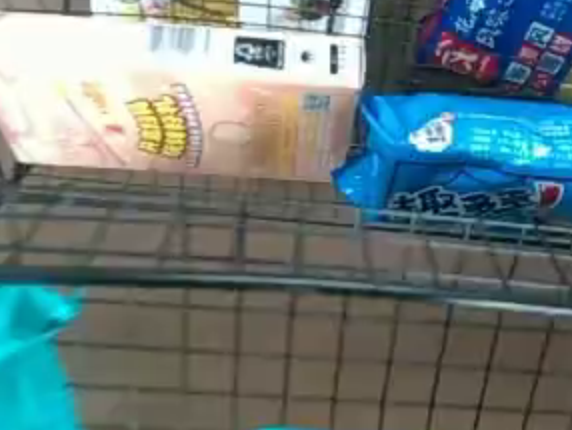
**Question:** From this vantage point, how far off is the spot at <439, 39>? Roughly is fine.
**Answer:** The camera is 46 centimeters from the spot at <439, 39>.

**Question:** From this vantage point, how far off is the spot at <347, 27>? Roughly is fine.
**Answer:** The camera is 45 centimeters from the spot at <347, 27>.

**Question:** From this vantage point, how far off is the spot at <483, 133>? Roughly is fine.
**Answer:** The camera is 32 centimeters from the spot at <483, 133>.

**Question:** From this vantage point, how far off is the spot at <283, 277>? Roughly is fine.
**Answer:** The camera is 15 centimeters from the spot at <283, 277>.

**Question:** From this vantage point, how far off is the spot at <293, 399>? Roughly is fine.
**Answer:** The camera is 62 centimeters from the spot at <293, 399>.

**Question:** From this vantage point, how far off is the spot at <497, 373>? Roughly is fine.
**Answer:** The camera is 60 centimeters from the spot at <497, 373>.

